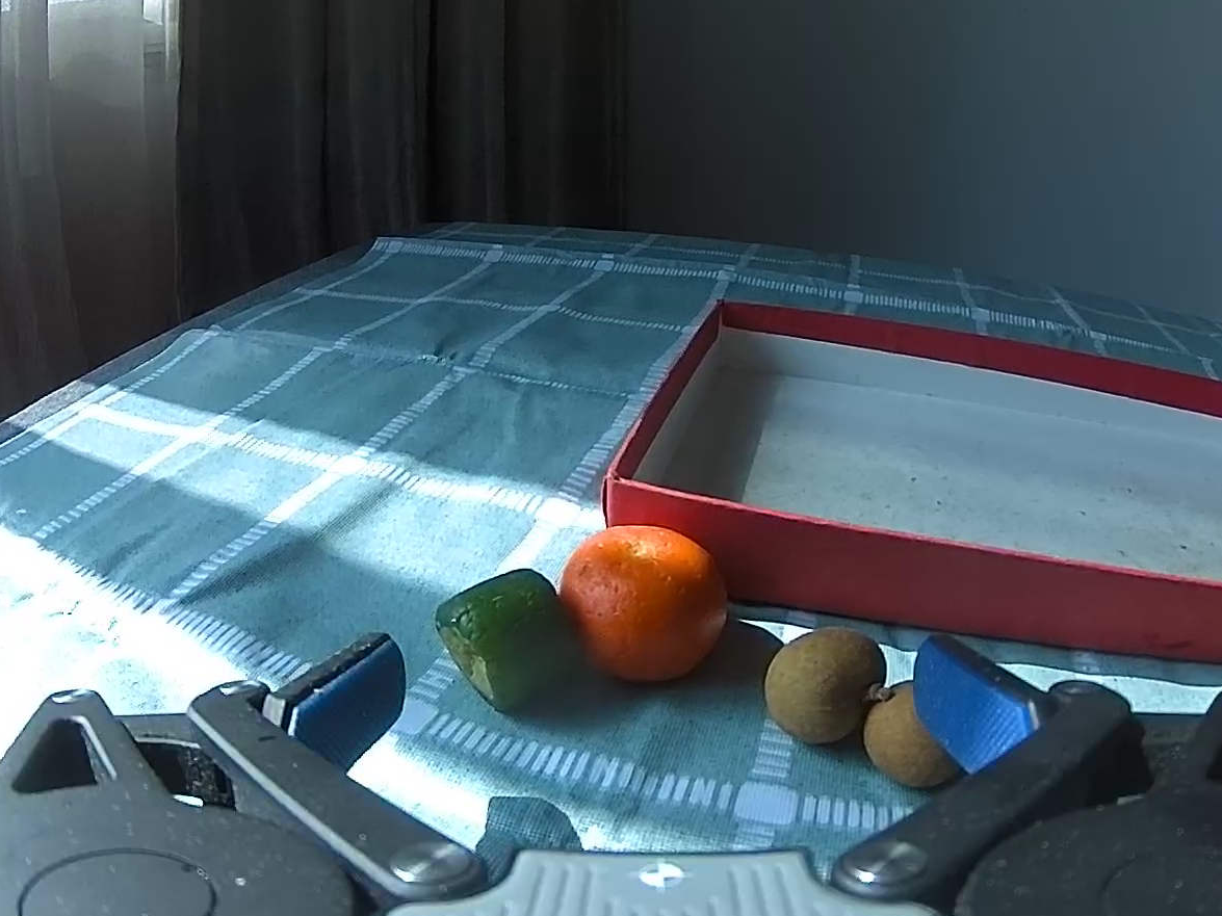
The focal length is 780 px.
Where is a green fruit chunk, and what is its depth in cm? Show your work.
Location: (507, 651)
Opposite edges: (480, 582), (540, 696)
Span in pixels = sqrt((540 - 480)^2 + (696 - 582)^2) = 129 px
Real span ≈ 3.2 cm
Depth = focal length * real span / span in pixels = 780 * 3.2 / 129 = 19.3 cm
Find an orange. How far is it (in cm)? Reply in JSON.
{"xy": [642, 601], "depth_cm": 18.7}
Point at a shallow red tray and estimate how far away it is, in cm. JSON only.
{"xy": [1014, 594], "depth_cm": 20.1}
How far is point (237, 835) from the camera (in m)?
0.059
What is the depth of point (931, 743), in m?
0.158
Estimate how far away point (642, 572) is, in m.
0.192
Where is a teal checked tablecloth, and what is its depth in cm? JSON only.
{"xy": [286, 438], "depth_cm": 30.7}
